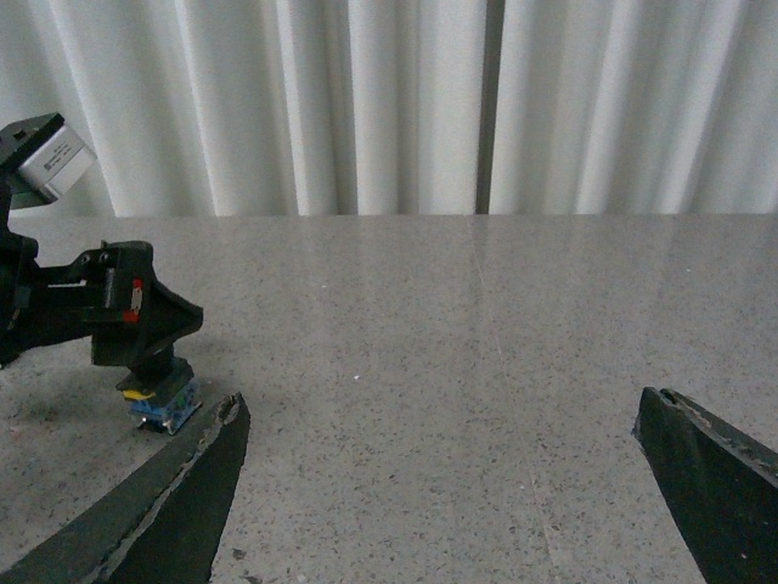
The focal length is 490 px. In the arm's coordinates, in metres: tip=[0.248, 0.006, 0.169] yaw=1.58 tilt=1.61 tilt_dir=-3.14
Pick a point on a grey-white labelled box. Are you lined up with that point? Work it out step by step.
Grey-white labelled box: at (49, 158)
Spot straight below the gripper: below the image
Gap right in the image ≈ -0.175 m
Gap up in the image ≈ 0.162 m
Image right, in the arm's axes = (cos(yaw), sin(yaw)) = (cos(1.58), sin(1.58)) = (-0.009, 1.000)
Image up, in the arm's axes = (-sin(yaw), cos(yaw)) = (-1.000, -0.009)
Move = gap right * image right + gap up * image up = -0.175 * (-0.009, 1.000) + 0.162 * (-1.000, -0.009) = (-0.160, -0.176) m
Goal = tip + move = (0.248, 0.006) + (-0.160, -0.176) = (0.088, -0.170) m
Length of the move = sqrt((-0.160)^2 + (-0.176)^2) = 0.238 m
Lined up (within 0.02 m)? 0.238 >= 0.02, so no
